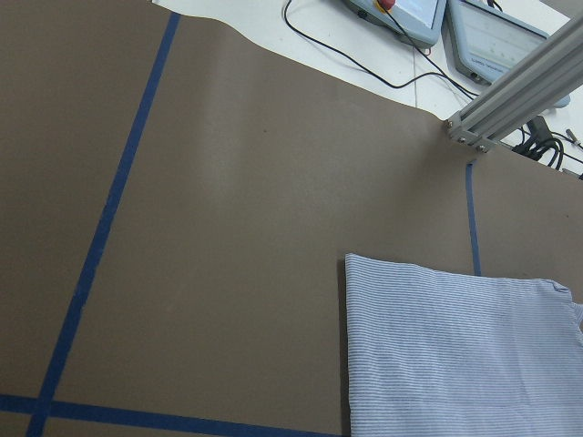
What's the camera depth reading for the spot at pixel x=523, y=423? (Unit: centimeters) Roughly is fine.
About 42 centimeters from the camera.
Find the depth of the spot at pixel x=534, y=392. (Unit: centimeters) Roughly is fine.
I'd estimate 45 centimeters.
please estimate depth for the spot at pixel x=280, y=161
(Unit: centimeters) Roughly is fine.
It's about 44 centimeters away.
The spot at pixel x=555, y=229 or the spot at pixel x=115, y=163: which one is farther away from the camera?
It's the spot at pixel x=555, y=229.
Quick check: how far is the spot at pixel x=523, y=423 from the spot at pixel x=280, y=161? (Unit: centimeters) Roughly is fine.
I'd say 36 centimeters.
